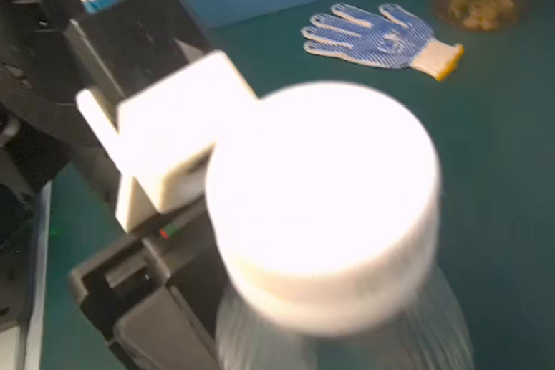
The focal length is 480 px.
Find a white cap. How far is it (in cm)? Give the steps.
Position in the image: (325, 179)
Edge pixels: (208, 209), (438, 209)
Size in the image = 438 - 208 = 230 px
Actual size ≈ 3.6 cm
Distance = focal length * actual size / size in the image = 480 * 3.6 / 230 = 7.5 cm
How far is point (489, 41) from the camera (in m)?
0.664
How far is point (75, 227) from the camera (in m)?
0.481
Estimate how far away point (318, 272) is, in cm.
6.8
